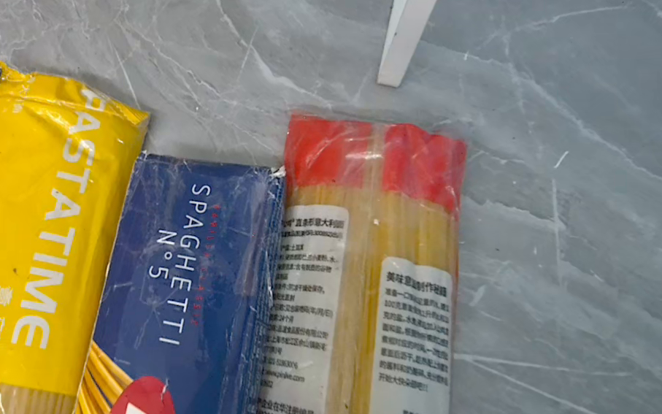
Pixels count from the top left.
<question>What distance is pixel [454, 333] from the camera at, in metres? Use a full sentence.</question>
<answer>In this image, the depth of pixel [454, 333] is roughly 0.231 metres.</answer>
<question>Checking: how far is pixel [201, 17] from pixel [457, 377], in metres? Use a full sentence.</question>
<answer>As the crow flies, pixel [201, 17] to pixel [457, 377] is 0.230 metres.</answer>
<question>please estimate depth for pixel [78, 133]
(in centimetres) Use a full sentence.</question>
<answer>Pixel [78, 133] lies at roughly 22.6 centimetres from the camera.</answer>
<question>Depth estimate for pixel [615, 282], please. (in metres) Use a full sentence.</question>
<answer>The camera is separated from pixel [615, 282] by 0.271 metres.</answer>
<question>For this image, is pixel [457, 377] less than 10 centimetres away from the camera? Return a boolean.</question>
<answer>False</answer>
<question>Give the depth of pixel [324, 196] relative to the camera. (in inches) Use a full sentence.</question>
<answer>In this image, the depth of pixel [324, 196] is roughly 9.3 inches.</answer>
